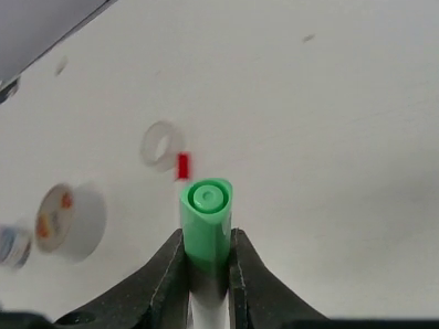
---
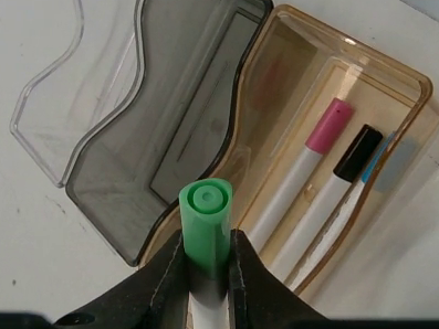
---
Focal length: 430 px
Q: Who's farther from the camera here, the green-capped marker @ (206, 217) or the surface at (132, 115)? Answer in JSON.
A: {"estimate": "surface at (132, 115)"}
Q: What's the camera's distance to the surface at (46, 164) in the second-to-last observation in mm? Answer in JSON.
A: {"estimate_mm": 661}
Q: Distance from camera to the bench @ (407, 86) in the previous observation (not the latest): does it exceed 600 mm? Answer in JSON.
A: {"estimate": false}
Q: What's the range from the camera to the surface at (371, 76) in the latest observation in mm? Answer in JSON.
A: {"estimate_mm": 233}
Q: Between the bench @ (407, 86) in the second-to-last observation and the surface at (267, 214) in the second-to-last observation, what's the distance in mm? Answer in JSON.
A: {"estimate_mm": 149}
